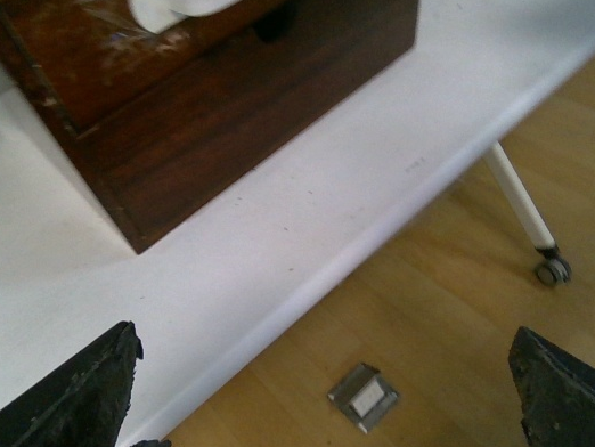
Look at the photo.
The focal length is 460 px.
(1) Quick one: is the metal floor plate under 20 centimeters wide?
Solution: Yes
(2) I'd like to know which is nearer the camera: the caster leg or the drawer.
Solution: drawer
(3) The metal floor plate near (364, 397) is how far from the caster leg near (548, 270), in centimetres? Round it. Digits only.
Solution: 58
